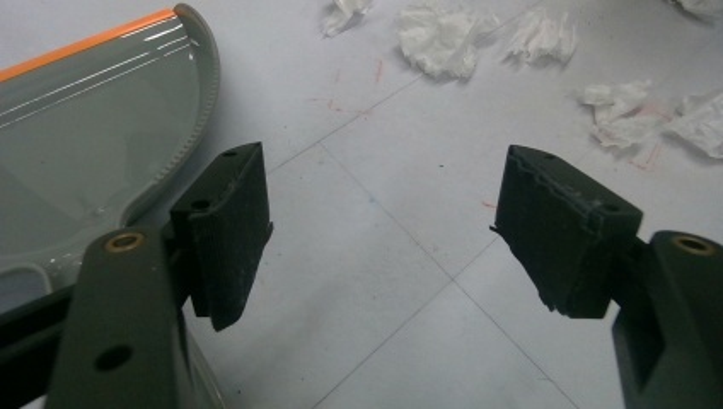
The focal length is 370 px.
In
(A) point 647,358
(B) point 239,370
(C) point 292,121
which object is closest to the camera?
(A) point 647,358

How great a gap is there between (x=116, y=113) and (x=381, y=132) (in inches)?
5.49

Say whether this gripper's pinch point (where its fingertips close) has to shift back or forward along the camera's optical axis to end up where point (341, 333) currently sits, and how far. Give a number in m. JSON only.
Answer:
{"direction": "forward", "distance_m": 0.037}

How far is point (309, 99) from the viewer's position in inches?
7.97

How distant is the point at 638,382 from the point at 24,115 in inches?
10.53

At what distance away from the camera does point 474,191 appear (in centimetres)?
17.7

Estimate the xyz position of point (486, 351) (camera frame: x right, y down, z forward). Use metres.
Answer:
(0.048, 0.057, 0.143)

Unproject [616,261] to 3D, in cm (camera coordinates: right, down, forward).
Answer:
(5.3, 1.2, 7.7)

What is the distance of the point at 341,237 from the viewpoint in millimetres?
164

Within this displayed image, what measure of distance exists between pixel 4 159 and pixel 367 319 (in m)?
0.19

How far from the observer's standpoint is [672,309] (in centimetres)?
5.9

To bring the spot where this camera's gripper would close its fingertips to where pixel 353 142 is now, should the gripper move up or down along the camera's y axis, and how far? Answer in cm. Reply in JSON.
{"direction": "up", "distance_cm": 2.7}

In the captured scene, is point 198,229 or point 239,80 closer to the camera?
point 198,229

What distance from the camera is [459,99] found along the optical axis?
0.20m

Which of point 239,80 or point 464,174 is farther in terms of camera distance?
point 239,80

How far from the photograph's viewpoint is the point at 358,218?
169mm

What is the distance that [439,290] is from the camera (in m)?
0.15

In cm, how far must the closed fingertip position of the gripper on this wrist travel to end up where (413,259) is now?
6.2

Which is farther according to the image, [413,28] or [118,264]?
[413,28]

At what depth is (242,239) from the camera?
0.295 feet

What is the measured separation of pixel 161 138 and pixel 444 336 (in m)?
0.16

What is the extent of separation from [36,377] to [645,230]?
0.703 ft

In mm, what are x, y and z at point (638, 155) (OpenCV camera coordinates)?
(143, -25, 189)

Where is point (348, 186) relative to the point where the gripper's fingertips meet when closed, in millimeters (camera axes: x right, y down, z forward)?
(-11, -4, 69)

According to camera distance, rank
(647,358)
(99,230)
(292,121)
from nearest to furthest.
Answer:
1. (647,358)
2. (99,230)
3. (292,121)

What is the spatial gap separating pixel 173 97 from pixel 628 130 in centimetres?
24.5

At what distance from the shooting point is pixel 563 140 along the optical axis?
0.632 ft
